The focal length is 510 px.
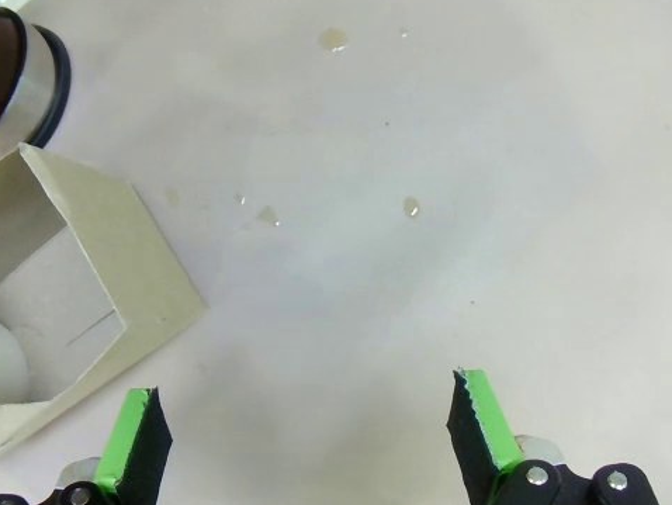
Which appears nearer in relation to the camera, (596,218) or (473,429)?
(473,429)

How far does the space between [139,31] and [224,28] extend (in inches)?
2.05

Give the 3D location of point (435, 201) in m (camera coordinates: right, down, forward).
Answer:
(0.048, -0.024, 0.244)

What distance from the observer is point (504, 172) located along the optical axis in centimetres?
24.3

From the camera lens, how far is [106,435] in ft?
0.80

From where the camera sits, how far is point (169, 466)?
0.24 metres

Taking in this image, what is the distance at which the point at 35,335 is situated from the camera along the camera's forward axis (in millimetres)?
251

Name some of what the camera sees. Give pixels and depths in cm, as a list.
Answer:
- brown cardboard carrier [63, 266]: 25.2 cm

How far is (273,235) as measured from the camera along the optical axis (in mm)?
247

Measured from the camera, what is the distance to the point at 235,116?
25.3 cm

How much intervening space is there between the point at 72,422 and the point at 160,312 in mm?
118

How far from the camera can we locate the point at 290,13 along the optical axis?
0.26 metres

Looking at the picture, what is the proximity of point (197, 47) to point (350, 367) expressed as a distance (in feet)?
0.62

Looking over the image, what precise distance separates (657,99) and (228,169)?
241mm

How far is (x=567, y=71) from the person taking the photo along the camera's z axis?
0.24 metres

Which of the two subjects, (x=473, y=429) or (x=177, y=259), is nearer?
(x=473, y=429)

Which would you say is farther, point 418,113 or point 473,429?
point 418,113

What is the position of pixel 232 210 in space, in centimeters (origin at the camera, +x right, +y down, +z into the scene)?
(-5.1, -2.1, 25.0)
